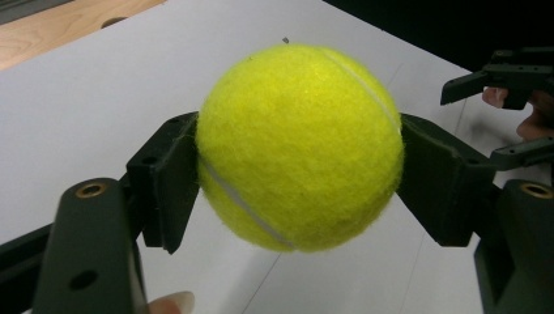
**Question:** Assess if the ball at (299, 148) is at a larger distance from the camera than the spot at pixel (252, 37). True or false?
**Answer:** false

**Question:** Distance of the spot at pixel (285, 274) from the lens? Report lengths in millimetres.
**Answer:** 198 mm

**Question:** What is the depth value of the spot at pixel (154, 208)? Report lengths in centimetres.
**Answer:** 7.7 cm

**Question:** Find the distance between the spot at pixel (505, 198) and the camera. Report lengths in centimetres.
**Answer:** 6.9 cm

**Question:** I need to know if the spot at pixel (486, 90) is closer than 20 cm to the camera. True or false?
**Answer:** false

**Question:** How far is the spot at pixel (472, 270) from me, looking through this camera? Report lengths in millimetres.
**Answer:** 227 mm

